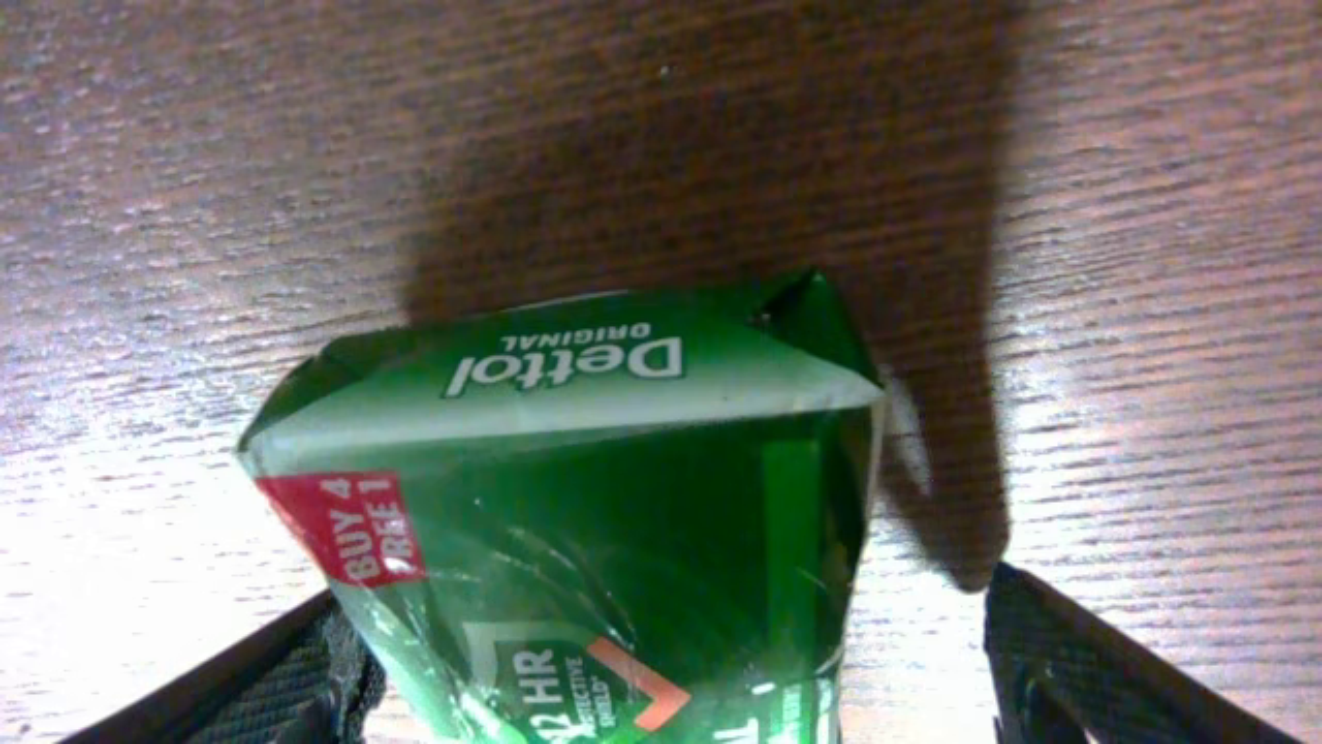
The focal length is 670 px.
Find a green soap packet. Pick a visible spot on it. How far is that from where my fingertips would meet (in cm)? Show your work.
Where the fingertips would meet: pixel (653, 616), depth ≈ 9.5 cm
Green soap packet: pixel (562, 474), depth ≈ 5.4 cm
Forward = object depth − fingertip depth = 5.4 − 9.5 = -4.1 cm
Right of the fingertips ≈ -0.7 cm
Down from the fingertips ≈ -2.6 cm
Total distance = √(forward² + right² + down²) = √((-4.1)² + (-0.7)² + (-2.6)²) = 4.9 cm
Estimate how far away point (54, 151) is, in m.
0.069
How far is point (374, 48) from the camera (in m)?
0.063
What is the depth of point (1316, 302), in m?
0.074
